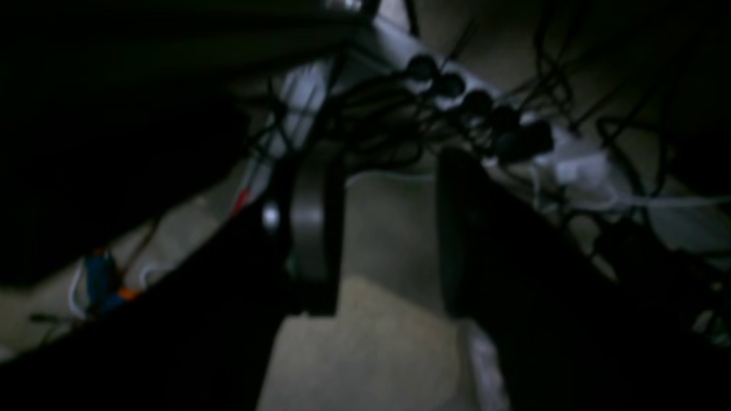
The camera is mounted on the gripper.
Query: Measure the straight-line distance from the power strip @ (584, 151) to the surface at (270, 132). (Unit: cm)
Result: ~43.3 cm.
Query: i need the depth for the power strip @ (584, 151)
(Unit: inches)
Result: ~19.0 in.
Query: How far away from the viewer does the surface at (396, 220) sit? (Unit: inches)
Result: ~25.7 in.
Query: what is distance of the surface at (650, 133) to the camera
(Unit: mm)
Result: ~512 mm.
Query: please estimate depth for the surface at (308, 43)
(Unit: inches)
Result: ~12.6 in.
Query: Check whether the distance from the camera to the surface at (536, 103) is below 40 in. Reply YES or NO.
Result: YES.
